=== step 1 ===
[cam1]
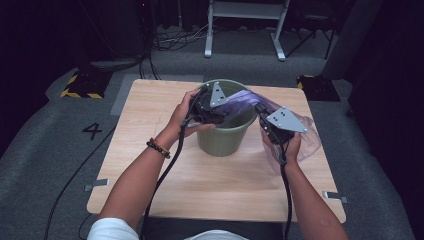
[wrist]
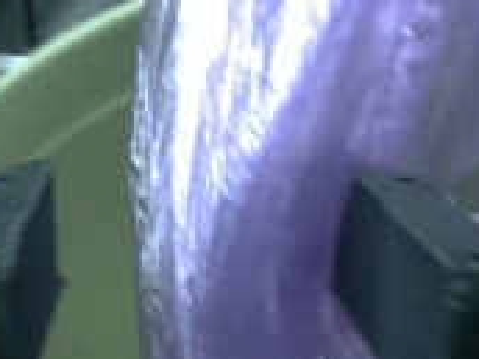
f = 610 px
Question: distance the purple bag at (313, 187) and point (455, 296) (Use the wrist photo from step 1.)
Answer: The purple bag at (313, 187) and point (455, 296) sit about 1.2 in from each other.

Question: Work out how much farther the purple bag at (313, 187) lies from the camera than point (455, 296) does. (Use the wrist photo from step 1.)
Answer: Seen from the camera, the purple bag at (313, 187) lies further off than point (455, 296) by about 1.0 in.

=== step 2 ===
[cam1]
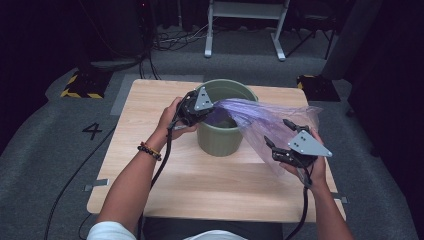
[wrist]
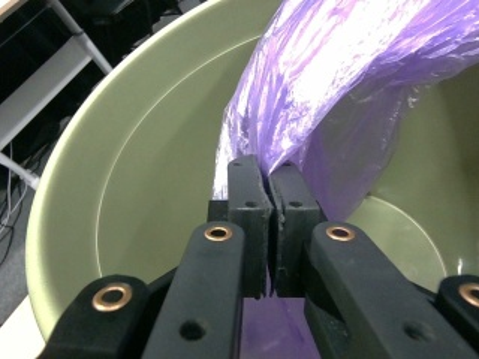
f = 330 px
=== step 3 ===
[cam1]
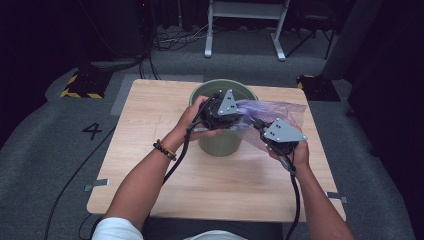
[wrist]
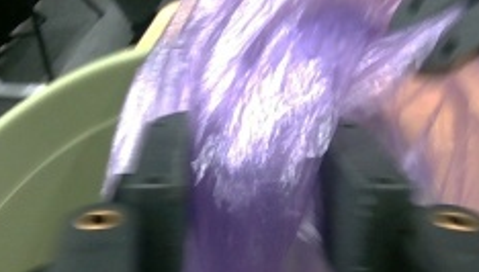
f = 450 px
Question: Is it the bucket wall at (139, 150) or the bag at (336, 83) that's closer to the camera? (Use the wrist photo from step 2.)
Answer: Looking at the bucket wall at (139, 150) and the bag at (336, 83), what sits nearer the lens is the bag.

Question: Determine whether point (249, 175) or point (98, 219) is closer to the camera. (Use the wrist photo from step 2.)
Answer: Between point (249, 175) and point (98, 219), the one that comes first in depth is point (249, 175).

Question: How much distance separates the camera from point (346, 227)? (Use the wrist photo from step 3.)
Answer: Measured from the camera, point (346, 227) is 3.3 in away.

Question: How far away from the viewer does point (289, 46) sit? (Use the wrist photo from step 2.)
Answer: Point (289, 46) lies at roughly 5.0 in from the camera.

